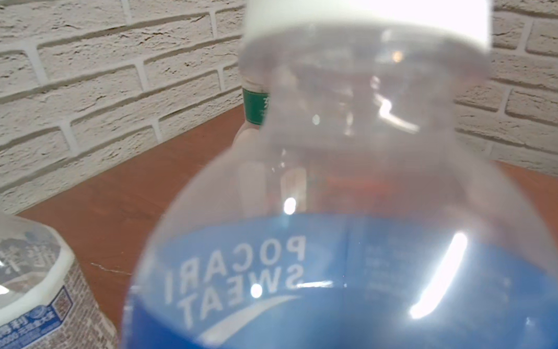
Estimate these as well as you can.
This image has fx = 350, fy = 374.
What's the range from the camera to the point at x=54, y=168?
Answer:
around 57.3 centimetres
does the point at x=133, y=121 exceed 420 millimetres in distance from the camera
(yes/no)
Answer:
yes
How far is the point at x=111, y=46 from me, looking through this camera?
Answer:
around 60.8 centimetres
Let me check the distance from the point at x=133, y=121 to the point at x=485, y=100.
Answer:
around 60.2 centimetres
